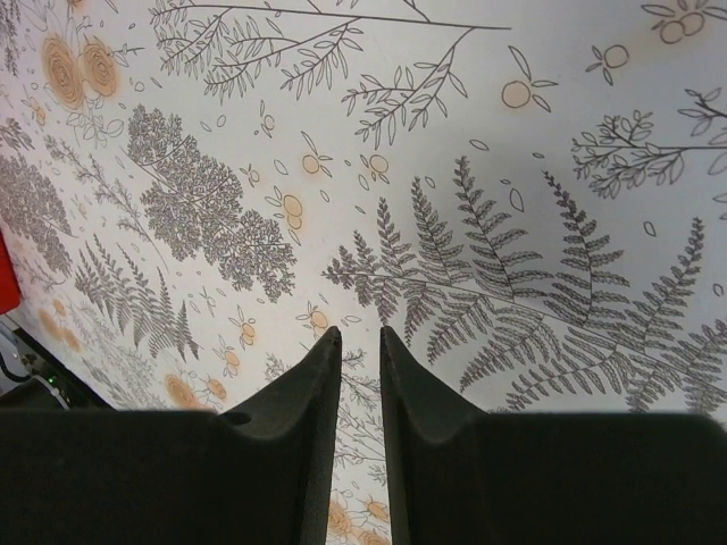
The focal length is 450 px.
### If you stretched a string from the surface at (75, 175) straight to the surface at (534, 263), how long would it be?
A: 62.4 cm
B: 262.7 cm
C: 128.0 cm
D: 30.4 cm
D

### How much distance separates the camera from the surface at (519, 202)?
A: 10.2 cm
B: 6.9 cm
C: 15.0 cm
C

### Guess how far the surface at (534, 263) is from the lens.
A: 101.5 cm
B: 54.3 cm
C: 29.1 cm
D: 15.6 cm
D

